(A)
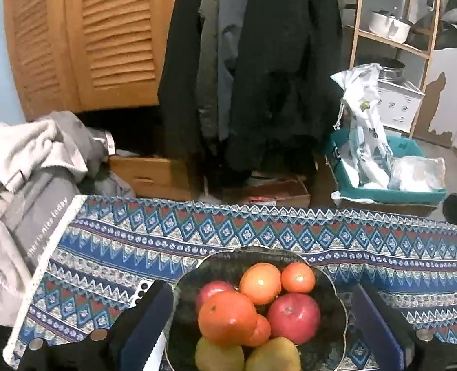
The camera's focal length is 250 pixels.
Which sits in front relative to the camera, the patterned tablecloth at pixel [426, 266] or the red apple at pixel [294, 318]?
The red apple
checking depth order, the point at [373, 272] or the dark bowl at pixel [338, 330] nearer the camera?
The dark bowl at pixel [338, 330]
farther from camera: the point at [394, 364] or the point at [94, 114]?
The point at [94, 114]
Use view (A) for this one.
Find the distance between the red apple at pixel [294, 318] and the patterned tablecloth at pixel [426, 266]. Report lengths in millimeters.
Around 320 millimeters
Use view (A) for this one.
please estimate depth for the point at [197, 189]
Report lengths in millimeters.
Around 978 millimeters
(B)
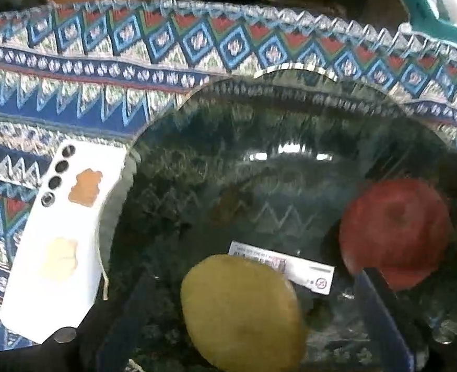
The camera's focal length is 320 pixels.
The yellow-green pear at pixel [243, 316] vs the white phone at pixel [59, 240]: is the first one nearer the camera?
Yes
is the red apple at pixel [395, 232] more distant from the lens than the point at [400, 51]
No
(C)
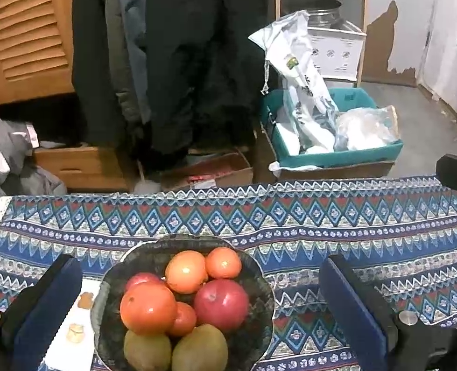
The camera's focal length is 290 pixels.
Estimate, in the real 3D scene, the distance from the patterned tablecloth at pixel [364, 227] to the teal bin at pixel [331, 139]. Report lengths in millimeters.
Around 292 millimeters
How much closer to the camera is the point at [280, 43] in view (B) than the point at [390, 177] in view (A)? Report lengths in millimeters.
317 millimeters
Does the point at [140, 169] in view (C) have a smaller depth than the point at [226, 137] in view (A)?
No
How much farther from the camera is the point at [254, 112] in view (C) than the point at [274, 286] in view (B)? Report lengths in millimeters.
568 millimeters
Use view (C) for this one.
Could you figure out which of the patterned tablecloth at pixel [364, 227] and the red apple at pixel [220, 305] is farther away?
The patterned tablecloth
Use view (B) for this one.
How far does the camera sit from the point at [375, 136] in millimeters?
Around 220 millimeters
